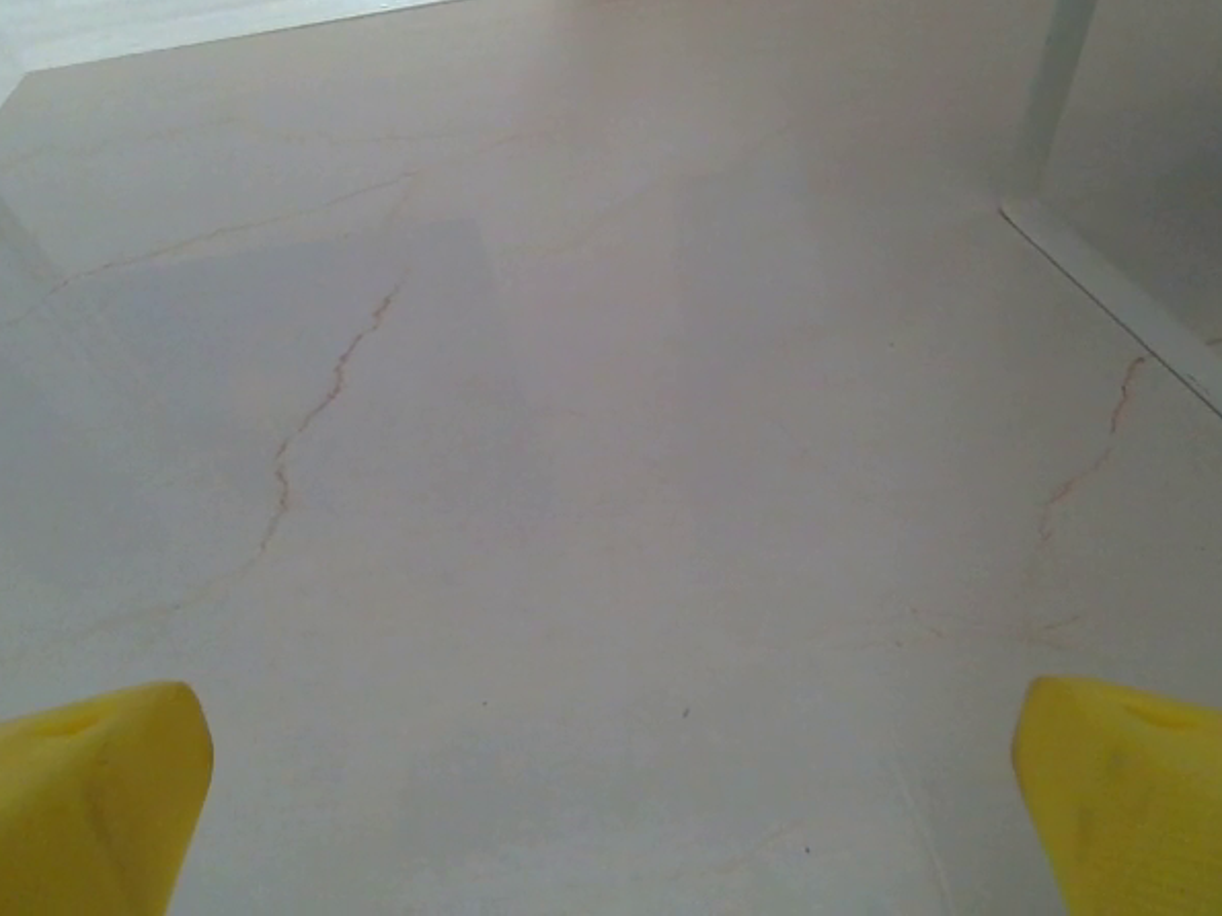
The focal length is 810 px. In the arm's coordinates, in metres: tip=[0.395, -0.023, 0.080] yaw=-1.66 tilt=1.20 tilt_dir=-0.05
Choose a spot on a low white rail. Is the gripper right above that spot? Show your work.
Low white rail: at (1138, 323)
Going straight down, the gripper lands at: (646, 872)
Error right in the image ≈ 0.135 m
Error up in the image ≈ 0.122 m
Image right, in the arm's axes = (cos(yaw), sin(yaw)) = (cos(-1.66), sin(-1.66)) = (-0.089, -0.996)
Image up, in the arm's axes = (-sin(yaw), cos(yaw)) = (0.996, -0.089)
Move = error right · image right + error up · image up = 0.135 · (-0.089, -0.996) + 0.122 · (0.996, -0.089) = (0.109, -0.145) m
Goal = tip + move = (0.395, -0.023) + (0.109, -0.145) = (0.504, -0.168) m
Length of the move = √(0.109² + (-0.145)²) = 0.181 m
Lined up (within 0.02 m)? 0.181 ≥ 0.02, so no
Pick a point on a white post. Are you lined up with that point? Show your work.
White post: at (1071, 56)
Going straight down, the gripper lands at: (646, 872)
Error right in the image ≈ 0.126 m
Error up in the image ≈ 0.179 m
Image right, in the arm's axes = (cos(yaw), sin(yaw)) = (cos(-1.66), sin(-1.66)) = (-0.089, -0.996)
Image up, in the arm's axes = (-sin(yaw), cos(yaw)) = (0.996, -0.089)
Move = error right · image right + error up · image up = 0.126 · (-0.089, -0.996) + 0.179 · (0.996, -0.089) = (0.167, -0.141) m
Goal = tip + move = (0.395, -0.023) + (0.167, -0.141) = (0.562, -0.164) m
Length of the move = √(0.167² + (-0.141)²) = 0.219 m
Lined up (within 0.02 m)? 0.219 ≥ 0.02, so no
